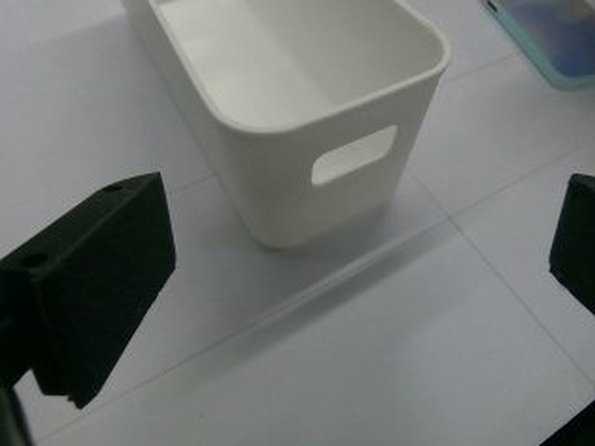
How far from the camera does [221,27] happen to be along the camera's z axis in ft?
1.04

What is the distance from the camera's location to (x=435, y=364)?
181 mm

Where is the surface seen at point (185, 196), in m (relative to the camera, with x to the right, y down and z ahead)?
(-0.063, -0.015, 0.237)

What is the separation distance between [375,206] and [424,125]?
0.07 m

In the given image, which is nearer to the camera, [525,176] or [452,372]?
[452,372]

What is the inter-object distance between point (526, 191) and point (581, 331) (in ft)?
0.28

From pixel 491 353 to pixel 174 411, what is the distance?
14.4 cm

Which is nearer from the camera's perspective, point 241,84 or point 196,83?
point 196,83

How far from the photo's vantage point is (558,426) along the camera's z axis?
6.48 inches

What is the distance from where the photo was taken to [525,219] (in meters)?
0.22

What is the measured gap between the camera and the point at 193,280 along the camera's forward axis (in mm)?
209

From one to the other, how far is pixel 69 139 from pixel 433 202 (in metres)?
0.23

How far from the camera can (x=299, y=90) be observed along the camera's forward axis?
0.910 feet

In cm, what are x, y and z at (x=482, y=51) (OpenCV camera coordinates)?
(14.2, -13.3, 29.9)

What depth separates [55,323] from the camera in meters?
0.06

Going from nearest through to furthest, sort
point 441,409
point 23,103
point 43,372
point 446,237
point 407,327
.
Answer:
point 43,372
point 441,409
point 407,327
point 446,237
point 23,103

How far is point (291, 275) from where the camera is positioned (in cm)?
20.8

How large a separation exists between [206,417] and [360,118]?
13.8cm

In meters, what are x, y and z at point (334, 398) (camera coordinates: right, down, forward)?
(0.017, 0.077, 0.176)

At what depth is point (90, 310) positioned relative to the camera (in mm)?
71

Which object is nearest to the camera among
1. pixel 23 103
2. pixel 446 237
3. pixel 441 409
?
pixel 441 409

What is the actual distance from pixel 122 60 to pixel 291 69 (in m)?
0.12
